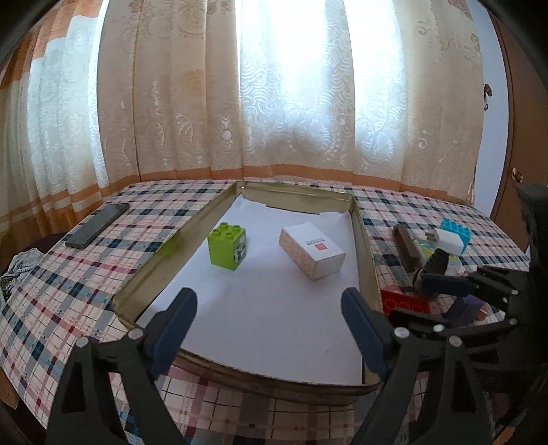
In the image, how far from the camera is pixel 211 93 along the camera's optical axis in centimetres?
38.4

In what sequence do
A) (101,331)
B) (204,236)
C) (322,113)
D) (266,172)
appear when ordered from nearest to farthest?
(101,331) → (204,236) → (322,113) → (266,172)

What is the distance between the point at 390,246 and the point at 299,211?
16.1cm

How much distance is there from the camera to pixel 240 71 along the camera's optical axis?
0.35 m

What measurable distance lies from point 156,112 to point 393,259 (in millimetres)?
596

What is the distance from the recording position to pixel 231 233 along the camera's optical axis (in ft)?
0.71

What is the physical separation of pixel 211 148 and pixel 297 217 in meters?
0.30

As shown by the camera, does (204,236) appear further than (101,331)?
Yes

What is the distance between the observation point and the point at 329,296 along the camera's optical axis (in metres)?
0.20

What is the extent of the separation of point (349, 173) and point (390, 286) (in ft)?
1.18

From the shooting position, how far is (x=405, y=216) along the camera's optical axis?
1.212ft

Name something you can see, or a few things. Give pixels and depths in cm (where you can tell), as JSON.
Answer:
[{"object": "white box", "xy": [311, 249], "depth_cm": 22.2}, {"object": "cyan brick", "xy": [457, 231]}, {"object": "red brick", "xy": [404, 302], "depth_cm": 16.3}, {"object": "gold metal tray", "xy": [192, 225], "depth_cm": 23.5}, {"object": "grey-brown bar", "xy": [405, 248], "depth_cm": 24.1}, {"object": "dark phone", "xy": [97, 224], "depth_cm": 30.4}]

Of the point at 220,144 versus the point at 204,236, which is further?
the point at 220,144

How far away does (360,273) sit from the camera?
0.21 m

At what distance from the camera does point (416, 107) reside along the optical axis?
1.176 ft

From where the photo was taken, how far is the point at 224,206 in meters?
0.32

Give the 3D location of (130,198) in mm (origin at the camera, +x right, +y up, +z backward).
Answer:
(-338, 88, -431)

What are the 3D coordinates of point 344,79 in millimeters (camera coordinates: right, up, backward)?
(167, 339, -342)
